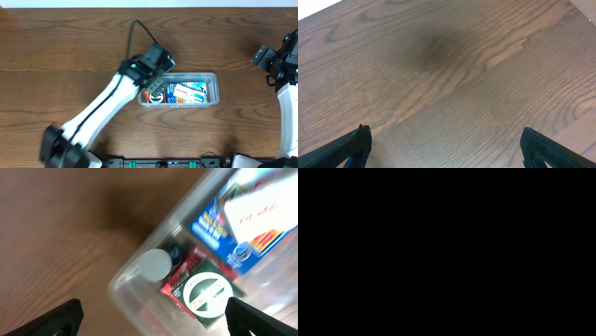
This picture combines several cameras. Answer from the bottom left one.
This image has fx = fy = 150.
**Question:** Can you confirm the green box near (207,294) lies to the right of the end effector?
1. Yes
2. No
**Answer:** 1

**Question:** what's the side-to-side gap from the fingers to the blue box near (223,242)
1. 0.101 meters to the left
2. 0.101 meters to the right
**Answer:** 2

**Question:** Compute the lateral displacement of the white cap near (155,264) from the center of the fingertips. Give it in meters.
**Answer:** 0.006 meters to the right

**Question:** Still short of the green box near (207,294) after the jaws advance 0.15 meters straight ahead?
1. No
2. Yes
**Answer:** 1

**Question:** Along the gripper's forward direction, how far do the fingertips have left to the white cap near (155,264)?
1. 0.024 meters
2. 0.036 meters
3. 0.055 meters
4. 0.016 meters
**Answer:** 3

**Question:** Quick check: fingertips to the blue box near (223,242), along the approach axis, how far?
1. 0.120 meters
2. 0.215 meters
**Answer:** 1

